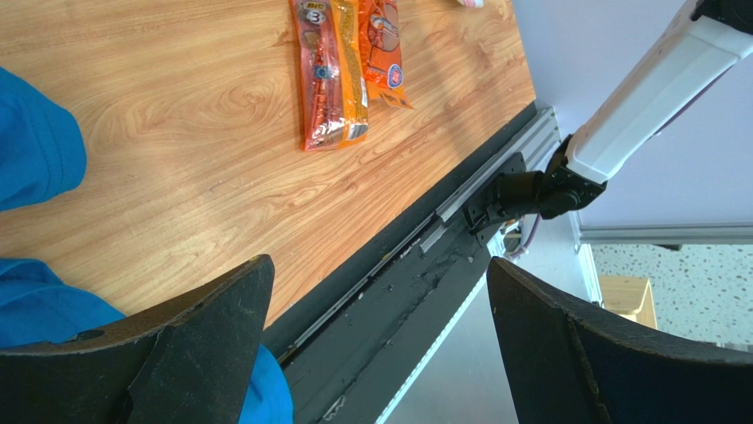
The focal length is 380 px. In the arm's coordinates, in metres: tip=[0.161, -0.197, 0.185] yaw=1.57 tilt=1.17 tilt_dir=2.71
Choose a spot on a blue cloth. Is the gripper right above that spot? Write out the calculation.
Blue cloth: pixel (50, 311)
Where the gripper would land: (207, 260)
Error right in the picture ~ -0.086 m
Error up in the picture ~ -0.027 m
Picture right, in the arm's axes = (cos(yaw), sin(yaw)) = (cos(1.57), sin(1.57)) = (0.001, 1.000)
Picture up, in the arm's axes = (-sin(yaw), cos(yaw)) = (-1.000, 0.001)
Move = error right * picture right + error up * picture up = -0.086 * (0.001, 1.000) + (-0.027) * (-1.000, 0.001) = (0.027, -0.086) m
New position = tip + move = (0.161, -0.197) + (0.027, -0.086) = (0.188, -0.283) m
Length of the move = sqrt(0.027**2 + (-0.086)**2) = 0.090 m
Lined up (within 0.02 m)? 0.090 >= 0.02, so no
